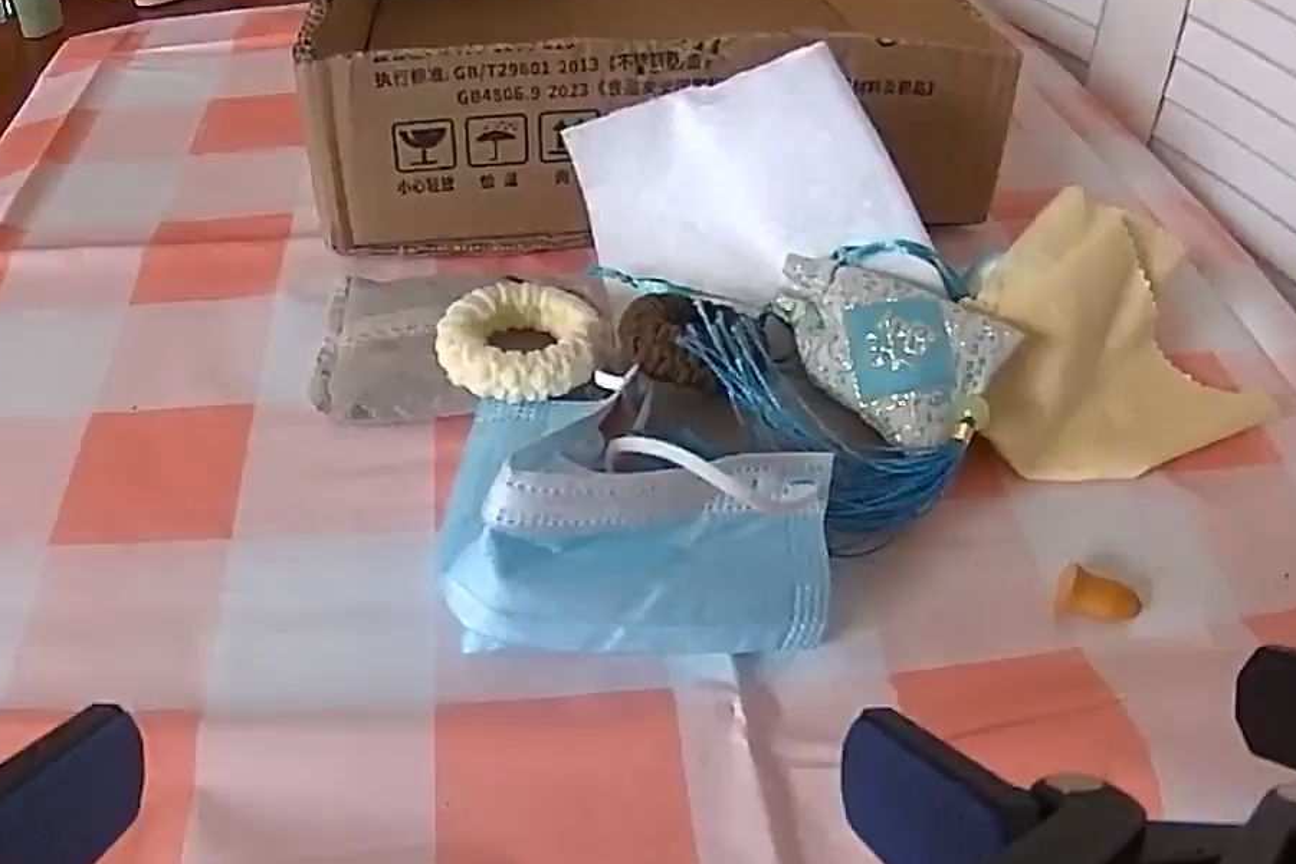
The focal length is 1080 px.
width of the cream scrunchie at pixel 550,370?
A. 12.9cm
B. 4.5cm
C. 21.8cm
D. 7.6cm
B
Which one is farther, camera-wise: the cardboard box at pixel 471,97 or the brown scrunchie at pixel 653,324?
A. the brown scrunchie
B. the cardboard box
B
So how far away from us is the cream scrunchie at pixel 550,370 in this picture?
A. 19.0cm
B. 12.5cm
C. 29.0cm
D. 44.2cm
C
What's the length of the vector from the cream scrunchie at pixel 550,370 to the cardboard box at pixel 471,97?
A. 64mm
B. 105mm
B
